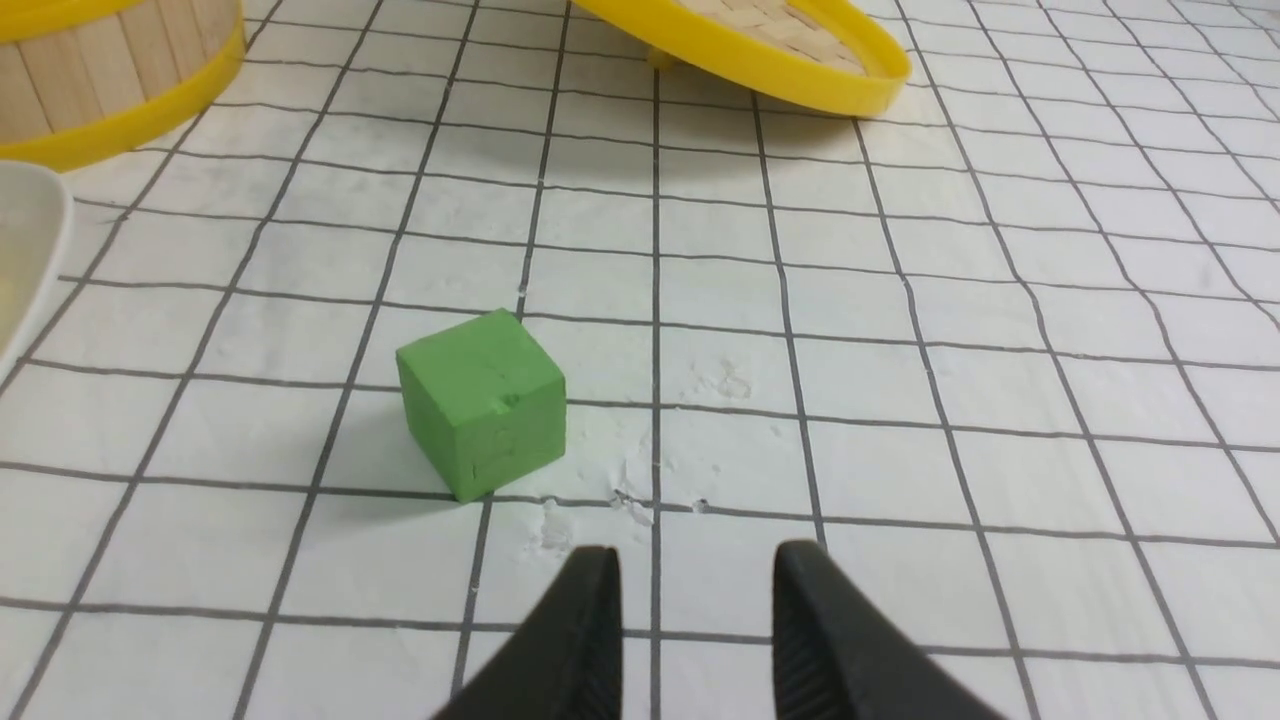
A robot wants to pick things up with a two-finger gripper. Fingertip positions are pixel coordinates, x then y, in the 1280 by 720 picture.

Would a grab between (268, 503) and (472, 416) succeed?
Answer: No

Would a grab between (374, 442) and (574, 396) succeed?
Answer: Yes

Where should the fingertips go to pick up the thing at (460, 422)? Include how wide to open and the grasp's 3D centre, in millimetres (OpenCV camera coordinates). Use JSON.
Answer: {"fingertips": [[345, 420], [621, 437]], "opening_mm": 79, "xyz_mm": [-50, 15, 263]}

